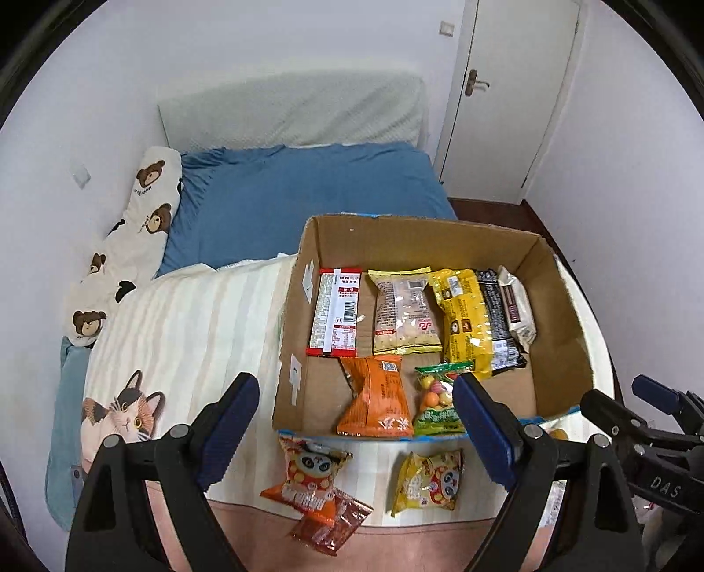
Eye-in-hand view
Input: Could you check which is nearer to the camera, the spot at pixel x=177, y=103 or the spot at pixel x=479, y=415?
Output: The nearer one is the spot at pixel x=479, y=415.
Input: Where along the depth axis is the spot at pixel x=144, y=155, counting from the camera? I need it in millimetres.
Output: 1004 mm or so.
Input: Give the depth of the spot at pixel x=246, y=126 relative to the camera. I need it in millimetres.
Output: Approximately 1183 mm.
